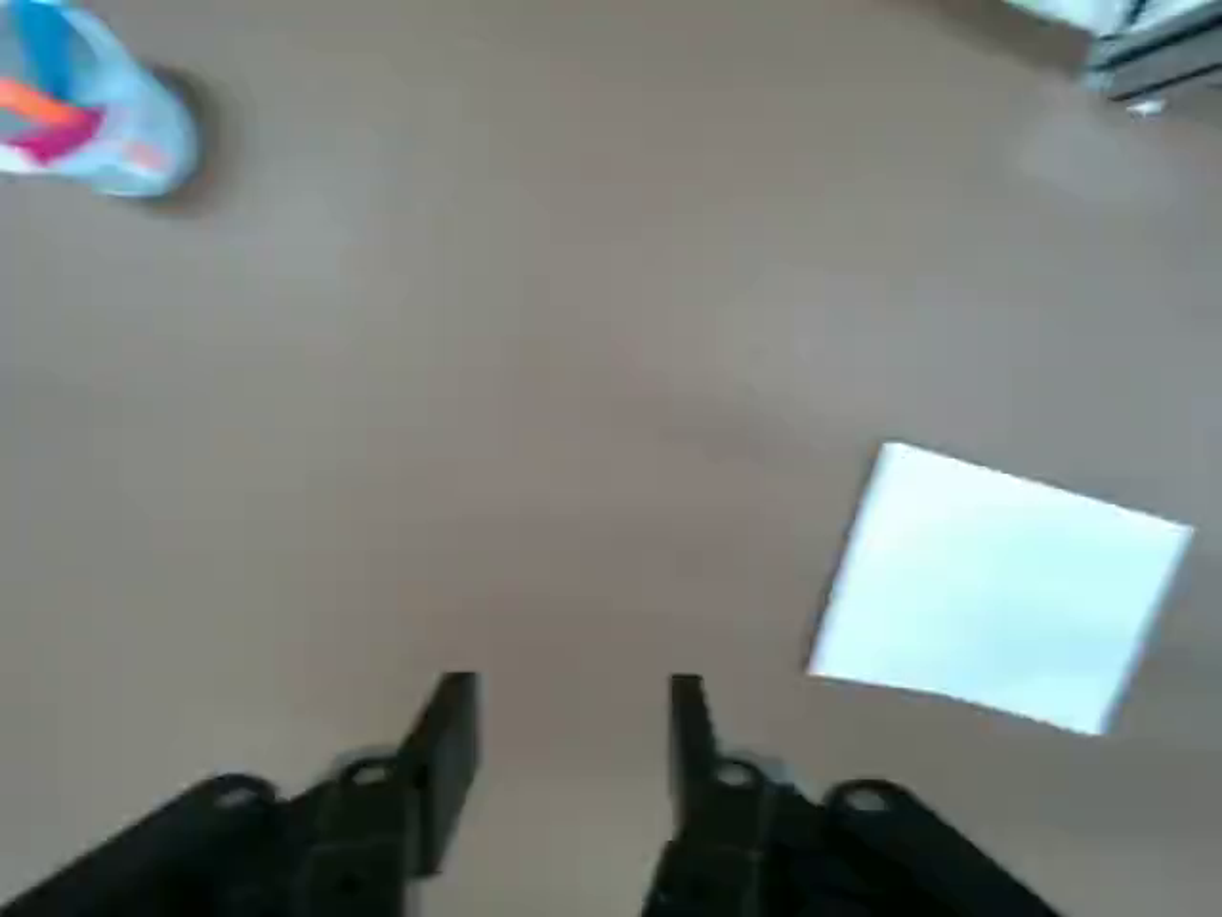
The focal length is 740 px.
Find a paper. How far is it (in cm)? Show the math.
Position in the image: (999, 591)
Edges: (970, 701), (1033, 481)
Apparent size = √((1033 − 970)² + (701 − 481)²) = 229 px
Physical size ≈ 20.9 cm
Distance from the camera = focal length × physical size ÷ apparent size = 740 × 20.9 ÷ 229 = 67.5 cm
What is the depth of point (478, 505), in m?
0.569
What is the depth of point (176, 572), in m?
0.540
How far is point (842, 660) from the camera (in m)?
0.647
